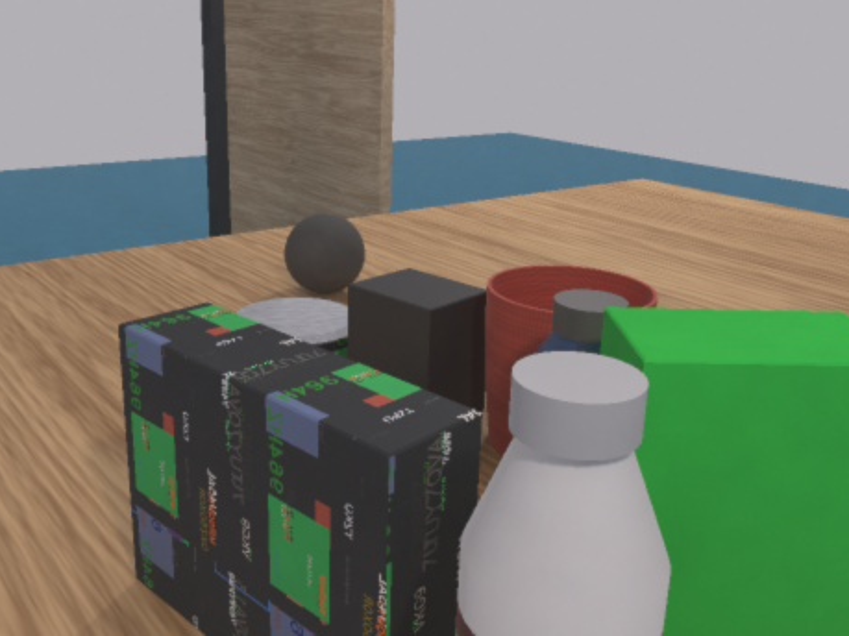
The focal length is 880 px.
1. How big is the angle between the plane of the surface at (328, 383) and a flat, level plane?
Around 0 deg
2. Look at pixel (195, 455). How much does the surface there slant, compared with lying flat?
Around 90 deg
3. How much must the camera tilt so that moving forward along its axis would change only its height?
Around 71 deg
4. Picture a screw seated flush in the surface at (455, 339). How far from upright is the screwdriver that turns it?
Around 90 deg
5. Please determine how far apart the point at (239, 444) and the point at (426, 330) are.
Around 0.194 m
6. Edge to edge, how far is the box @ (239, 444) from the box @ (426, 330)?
Around 0.137 m
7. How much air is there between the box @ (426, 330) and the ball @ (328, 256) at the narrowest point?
Around 0.162 m
